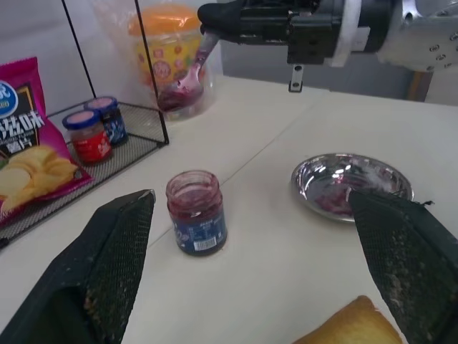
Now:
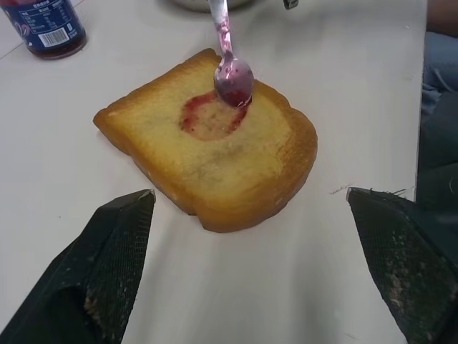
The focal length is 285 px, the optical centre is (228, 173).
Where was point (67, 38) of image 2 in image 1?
[215, 244]
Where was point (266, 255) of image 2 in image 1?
out of view
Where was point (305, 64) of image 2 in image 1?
out of view
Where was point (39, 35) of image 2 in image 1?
[195, 243]
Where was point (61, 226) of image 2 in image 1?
out of view
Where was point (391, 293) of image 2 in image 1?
on the gripper
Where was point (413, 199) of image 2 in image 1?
out of view
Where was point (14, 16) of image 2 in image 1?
[181, 228]
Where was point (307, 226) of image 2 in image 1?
out of view
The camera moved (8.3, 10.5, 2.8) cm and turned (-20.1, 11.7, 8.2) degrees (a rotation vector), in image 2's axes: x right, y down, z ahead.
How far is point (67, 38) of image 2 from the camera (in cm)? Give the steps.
Match in image 1: (215, 244)
Lens distortion: small
With the camera's turn undone = (215, 244) rotated by (20.1, -11.7, -8.2) degrees = (159, 148)
Disparity in y = 148 − 38 = 110 px
Pixels from centre = 148 − 173 = -25 px
Depth = (focal length × move down − pixels from centre × move ahead) ÷ disparity = (285 × 10.5 − (-25) × 2.8) ÷ 110 = (2992.5 − (-70)) ÷ 110 = 3062.5 ÷ 110 = 27.8 cm
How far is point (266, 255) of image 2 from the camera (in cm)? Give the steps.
Match in image 1: out of view, so can't triangulate
Depth by eye ≈ 15.6 cm
